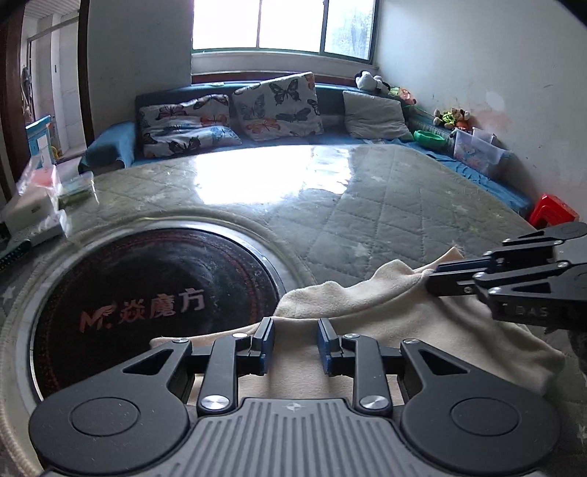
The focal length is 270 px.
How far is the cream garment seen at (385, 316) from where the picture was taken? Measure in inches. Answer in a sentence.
Measured from the camera, the cream garment seen at (385, 316) is 7.0 inches away.

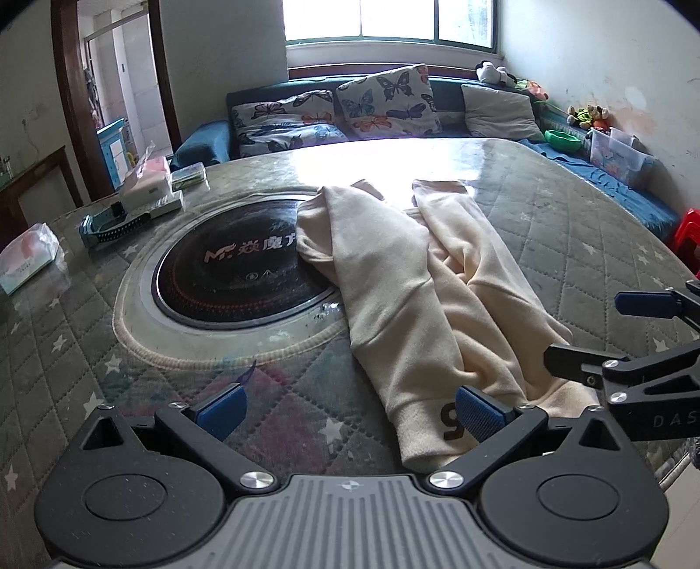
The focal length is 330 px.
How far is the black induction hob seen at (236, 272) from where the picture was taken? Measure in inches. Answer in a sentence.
Measured from the camera, the black induction hob seen at (236, 272) is 12.3 inches away.

